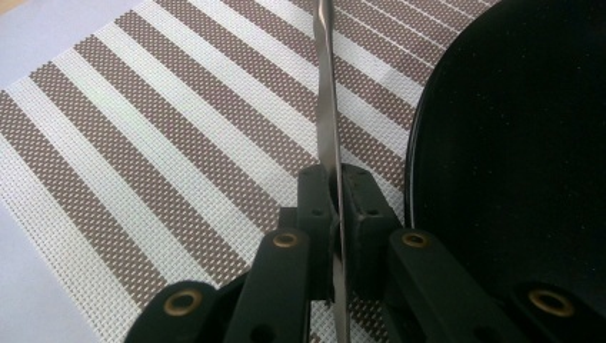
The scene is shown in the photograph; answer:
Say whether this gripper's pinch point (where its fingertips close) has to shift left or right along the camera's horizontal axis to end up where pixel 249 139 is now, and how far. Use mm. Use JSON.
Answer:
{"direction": "left", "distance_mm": 31}

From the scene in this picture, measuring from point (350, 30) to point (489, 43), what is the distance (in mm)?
61

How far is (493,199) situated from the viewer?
0.103m

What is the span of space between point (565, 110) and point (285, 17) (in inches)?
4.93

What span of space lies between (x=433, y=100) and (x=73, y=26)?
0.173m

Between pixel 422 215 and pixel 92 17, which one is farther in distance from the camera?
pixel 92 17

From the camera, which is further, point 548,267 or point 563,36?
point 563,36

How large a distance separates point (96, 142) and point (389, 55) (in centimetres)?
13.2

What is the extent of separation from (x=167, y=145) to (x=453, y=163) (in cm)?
10.7

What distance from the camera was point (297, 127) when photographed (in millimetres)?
127

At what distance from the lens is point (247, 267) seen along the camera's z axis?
0.347 feet

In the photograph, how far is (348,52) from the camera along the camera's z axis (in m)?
0.142

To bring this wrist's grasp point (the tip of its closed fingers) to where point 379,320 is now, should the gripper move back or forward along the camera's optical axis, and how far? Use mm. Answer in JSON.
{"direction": "back", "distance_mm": 23}

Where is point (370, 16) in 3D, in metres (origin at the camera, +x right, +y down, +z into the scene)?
(0.033, -0.076, 0.151)

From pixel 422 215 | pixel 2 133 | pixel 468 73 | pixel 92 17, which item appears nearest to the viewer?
pixel 422 215

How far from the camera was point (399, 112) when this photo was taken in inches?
5.08

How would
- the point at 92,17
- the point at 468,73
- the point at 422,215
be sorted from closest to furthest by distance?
the point at 422,215, the point at 468,73, the point at 92,17

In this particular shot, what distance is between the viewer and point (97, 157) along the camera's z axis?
12.4 centimetres

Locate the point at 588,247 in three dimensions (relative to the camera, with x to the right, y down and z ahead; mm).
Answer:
(91, 24, 98)

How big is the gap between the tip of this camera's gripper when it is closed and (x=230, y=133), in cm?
4.7

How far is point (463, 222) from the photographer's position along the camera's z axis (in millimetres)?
95

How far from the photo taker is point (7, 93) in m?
0.138

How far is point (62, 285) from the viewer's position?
0.344ft

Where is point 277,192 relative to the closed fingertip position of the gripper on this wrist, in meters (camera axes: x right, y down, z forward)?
(-0.019, 0.000, 0.003)

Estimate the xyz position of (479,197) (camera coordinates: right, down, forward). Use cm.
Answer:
(5.8, 0.9, 10.1)

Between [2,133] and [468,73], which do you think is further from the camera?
[2,133]

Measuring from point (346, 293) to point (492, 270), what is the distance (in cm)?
4.4
